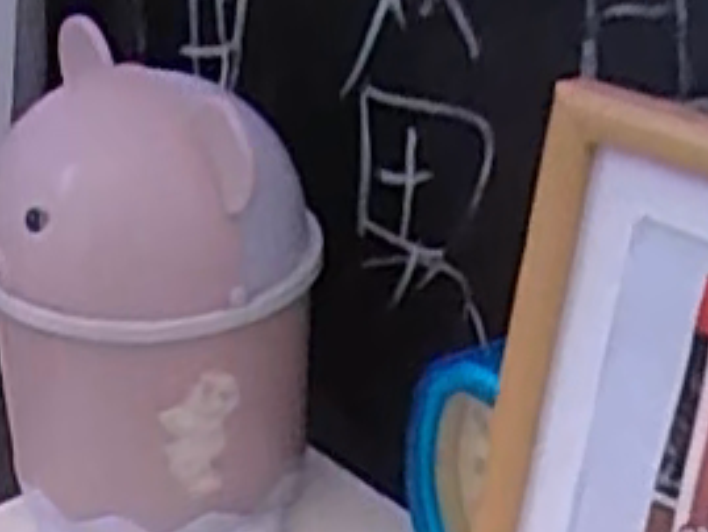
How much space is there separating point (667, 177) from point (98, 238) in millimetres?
220

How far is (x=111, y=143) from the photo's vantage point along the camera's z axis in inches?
23.78

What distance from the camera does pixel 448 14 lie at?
58.7 centimetres

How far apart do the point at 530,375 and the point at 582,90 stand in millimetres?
103

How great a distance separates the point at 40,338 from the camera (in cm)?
58.6

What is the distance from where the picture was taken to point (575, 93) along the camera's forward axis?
48.9 cm

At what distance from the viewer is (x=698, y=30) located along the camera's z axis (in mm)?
504

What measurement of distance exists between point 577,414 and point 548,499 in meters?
0.036

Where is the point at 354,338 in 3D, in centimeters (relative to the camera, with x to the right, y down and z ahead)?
(0.0, 3.3, 68.5)

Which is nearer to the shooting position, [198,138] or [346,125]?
[198,138]

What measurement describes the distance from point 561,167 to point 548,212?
0.056 ft

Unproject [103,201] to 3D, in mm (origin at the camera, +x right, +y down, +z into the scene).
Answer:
(-98, -25, 592)

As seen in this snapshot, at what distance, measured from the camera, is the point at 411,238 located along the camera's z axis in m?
0.641

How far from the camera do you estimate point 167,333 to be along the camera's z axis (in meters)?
0.571

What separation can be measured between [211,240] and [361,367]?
148 millimetres

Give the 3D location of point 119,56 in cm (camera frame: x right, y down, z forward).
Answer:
(-9.8, -8.7, 63.2)

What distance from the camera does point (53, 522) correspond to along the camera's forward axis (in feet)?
2.075

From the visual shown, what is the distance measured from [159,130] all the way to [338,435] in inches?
7.78

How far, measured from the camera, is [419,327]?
0.658 m
